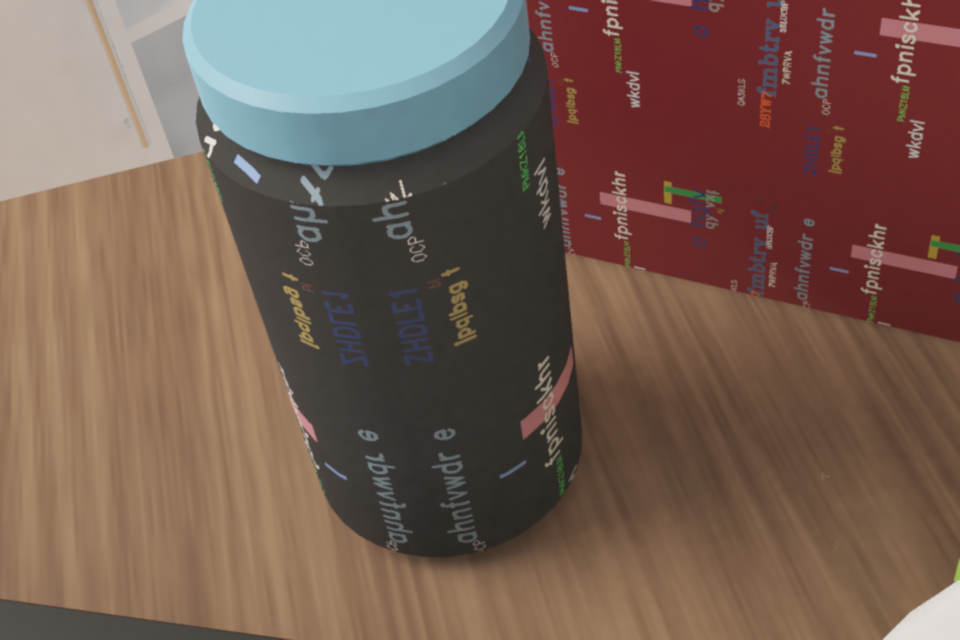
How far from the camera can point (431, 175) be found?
22.5 cm

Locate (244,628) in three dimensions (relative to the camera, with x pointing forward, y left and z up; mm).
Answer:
(305, 55, -72)

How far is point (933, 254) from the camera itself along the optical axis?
0.320 m

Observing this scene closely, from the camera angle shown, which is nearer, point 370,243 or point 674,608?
point 370,243

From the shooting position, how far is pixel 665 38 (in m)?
0.307

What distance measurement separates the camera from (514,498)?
0.972ft

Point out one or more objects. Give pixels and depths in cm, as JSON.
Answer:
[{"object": "jar", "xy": [401, 252], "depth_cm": 23.3}]

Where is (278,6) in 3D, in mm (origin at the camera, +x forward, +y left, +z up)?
(232, 36, 56)

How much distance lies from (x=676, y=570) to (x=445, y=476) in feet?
0.202

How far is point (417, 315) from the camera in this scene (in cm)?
24.5

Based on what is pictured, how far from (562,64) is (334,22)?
0.360 ft

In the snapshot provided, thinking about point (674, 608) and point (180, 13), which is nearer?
point (674, 608)

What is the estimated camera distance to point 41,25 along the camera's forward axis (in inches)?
43.74

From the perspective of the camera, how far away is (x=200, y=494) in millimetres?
333

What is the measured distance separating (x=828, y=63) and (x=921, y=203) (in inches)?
1.71

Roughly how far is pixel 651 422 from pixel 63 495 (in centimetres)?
15.2

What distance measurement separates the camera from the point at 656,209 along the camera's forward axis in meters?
0.348

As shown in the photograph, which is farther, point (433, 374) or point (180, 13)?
point (180, 13)
